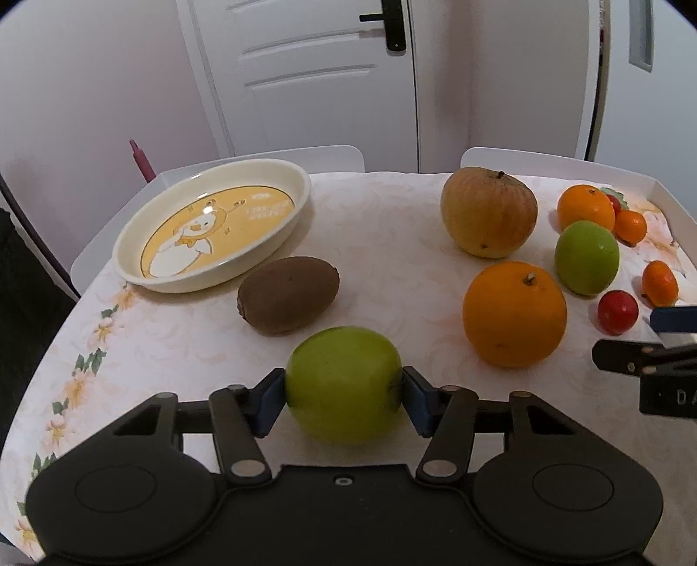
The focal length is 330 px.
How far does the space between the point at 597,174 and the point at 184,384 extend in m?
0.456

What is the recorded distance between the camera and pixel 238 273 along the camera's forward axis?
238 millimetres

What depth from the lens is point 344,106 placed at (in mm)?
1052

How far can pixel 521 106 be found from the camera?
1.629 ft

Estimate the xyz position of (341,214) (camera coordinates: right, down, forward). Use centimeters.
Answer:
(-0.4, -8.0, 29.4)

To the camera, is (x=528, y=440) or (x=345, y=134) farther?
(x=345, y=134)

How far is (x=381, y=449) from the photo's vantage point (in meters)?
0.151

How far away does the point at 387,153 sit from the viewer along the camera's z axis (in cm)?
117.4

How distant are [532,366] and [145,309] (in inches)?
11.66

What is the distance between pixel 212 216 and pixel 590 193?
0.373 meters

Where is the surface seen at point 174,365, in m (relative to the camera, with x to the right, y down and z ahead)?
(-0.118, 0.045, 0.201)

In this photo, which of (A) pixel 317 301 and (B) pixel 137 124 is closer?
(A) pixel 317 301

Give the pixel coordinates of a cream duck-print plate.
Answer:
(131, 270)

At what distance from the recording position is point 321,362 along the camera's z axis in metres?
0.129

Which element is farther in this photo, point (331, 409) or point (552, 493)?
point (331, 409)

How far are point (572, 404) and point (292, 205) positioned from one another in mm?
285

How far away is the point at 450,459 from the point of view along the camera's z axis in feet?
0.210

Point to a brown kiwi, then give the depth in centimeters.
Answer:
(289, 301), 19.0 centimeters

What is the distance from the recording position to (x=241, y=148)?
1.230 meters

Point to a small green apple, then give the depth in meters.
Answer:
(344, 383), 0.124 meters
